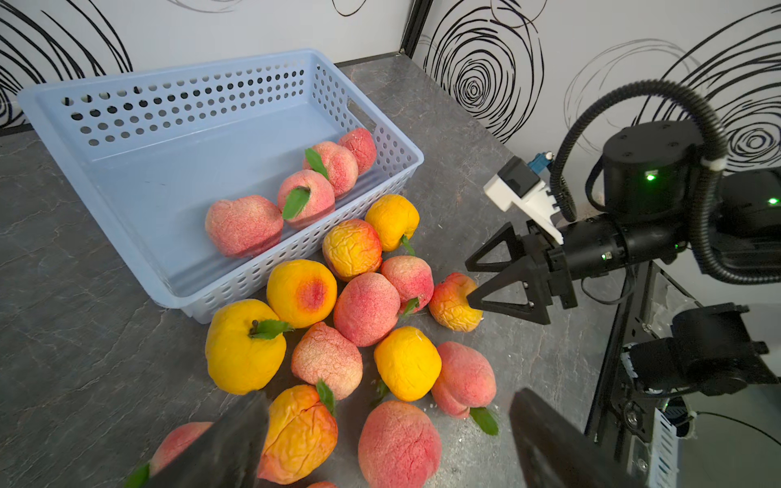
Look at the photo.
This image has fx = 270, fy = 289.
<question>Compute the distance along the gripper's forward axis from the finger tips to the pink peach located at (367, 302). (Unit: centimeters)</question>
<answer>About 15.7 centimeters along the axis.</answer>
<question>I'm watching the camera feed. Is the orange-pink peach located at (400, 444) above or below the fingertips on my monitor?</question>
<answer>In the photo, the orange-pink peach located at (400, 444) is below the fingertips.</answer>
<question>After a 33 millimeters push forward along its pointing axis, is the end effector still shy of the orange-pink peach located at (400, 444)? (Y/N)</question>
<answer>Y</answer>
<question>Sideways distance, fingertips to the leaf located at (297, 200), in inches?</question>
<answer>It comes to 3.9 inches to the left.</answer>
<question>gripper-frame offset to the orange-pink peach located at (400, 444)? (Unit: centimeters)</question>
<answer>The TCP reaches the orange-pink peach located at (400, 444) after a tool-frame translation of 1.0 centimeters to the right, 14.7 centimeters down and 6.8 centimeters forward.</answer>
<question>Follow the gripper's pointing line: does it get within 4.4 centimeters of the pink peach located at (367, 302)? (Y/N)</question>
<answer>N</answer>
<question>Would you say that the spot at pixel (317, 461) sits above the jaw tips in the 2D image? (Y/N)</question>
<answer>N.</answer>
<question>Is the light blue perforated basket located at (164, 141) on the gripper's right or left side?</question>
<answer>Left.</answer>
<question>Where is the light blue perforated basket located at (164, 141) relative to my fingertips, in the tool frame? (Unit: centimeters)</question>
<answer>Move the gripper 29.1 centimeters to the left, 4.2 centimeters up and 31.4 centimeters forward.</answer>
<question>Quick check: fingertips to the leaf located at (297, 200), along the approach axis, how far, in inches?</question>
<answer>It's 8.7 inches.</answer>
